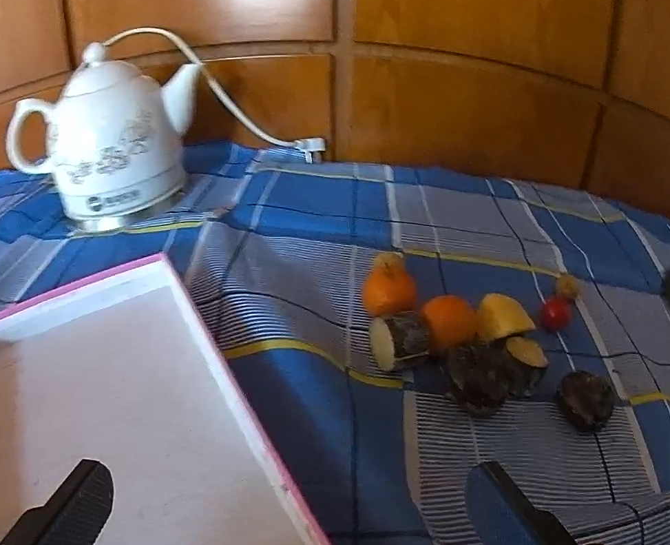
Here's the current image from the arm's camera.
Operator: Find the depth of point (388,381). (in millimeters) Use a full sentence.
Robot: The camera is separated from point (388,381) by 256 millimetres.
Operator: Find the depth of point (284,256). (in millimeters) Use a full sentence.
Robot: The camera is separated from point (284,256) by 356 millimetres.
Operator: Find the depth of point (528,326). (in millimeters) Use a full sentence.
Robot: The camera is separated from point (528,326) by 286 millimetres.
